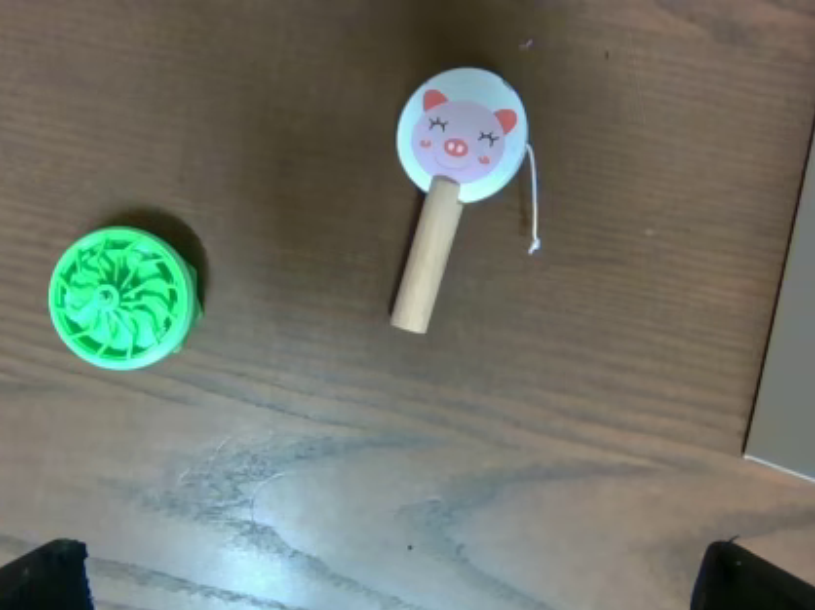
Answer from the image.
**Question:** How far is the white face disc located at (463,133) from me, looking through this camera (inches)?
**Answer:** 9.3 inches

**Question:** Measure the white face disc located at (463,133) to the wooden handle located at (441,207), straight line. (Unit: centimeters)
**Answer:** 2.9 centimeters

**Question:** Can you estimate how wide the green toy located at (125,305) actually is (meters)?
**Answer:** 0.052 meters

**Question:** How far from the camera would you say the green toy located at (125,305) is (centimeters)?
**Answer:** 22.7 centimeters

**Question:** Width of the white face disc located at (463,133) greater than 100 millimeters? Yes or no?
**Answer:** no

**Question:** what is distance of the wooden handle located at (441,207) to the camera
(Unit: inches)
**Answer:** 9.4 inches

